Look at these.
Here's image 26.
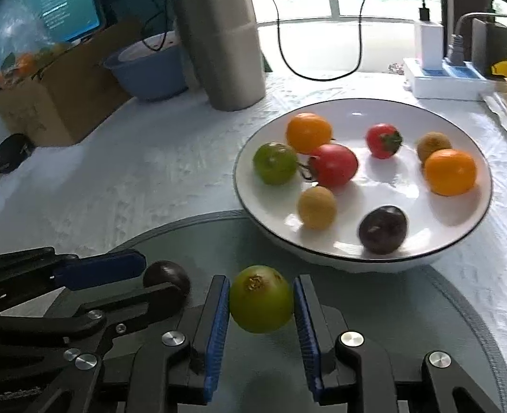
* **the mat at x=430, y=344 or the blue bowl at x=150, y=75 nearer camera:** The mat.
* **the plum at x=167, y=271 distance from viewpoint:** 6.3 in.
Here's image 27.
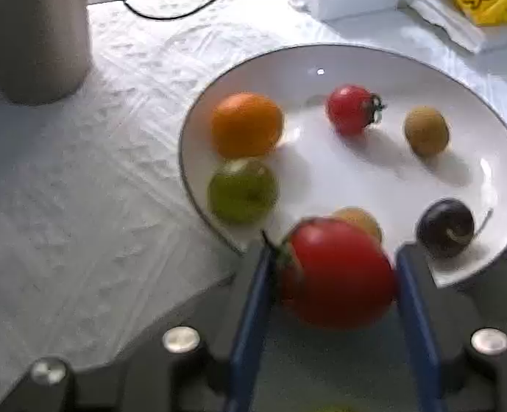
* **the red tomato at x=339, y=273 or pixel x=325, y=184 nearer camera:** The red tomato at x=339, y=273.
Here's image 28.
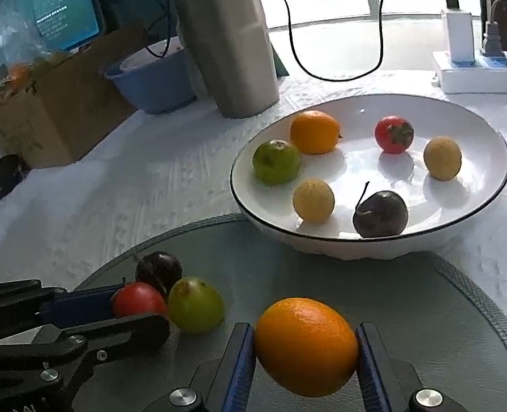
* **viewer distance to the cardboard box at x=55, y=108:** 15.7 in.
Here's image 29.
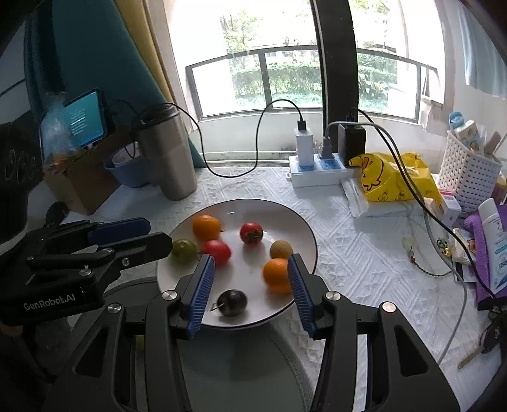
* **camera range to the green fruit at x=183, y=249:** 8.2 in.
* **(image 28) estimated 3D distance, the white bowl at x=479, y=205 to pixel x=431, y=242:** 1.3 in.
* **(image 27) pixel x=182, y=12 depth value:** 13.5 in.
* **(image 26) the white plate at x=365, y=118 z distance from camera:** 9.3 in.
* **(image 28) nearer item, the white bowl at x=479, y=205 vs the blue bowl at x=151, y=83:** The white bowl.
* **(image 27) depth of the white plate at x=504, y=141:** 8.5 in.
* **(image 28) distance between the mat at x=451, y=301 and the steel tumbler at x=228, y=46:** 11.9 in.
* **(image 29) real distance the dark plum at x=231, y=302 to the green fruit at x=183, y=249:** 3.5 in.
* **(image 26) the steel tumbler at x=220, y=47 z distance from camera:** 10.9 in.
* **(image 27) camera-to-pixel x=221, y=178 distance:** 7.6 in.
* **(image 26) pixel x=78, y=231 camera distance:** 9.5 in.
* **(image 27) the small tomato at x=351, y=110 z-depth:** 9.1 in.
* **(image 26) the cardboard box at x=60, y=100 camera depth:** 13.1 in.
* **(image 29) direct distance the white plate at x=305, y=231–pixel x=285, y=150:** 66.9 in.
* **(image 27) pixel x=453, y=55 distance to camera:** 12.5 in.
